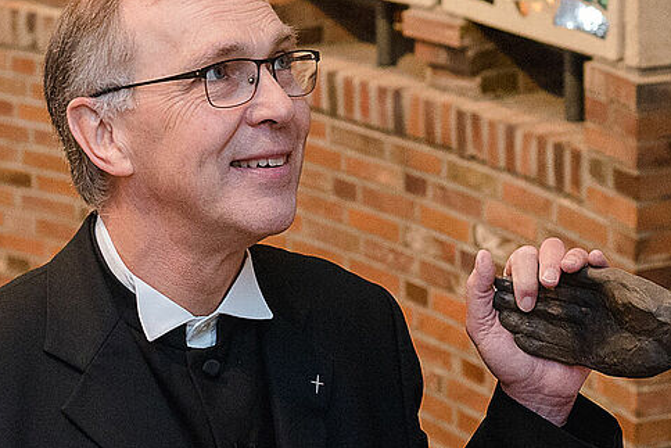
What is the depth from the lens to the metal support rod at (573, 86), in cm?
434.8
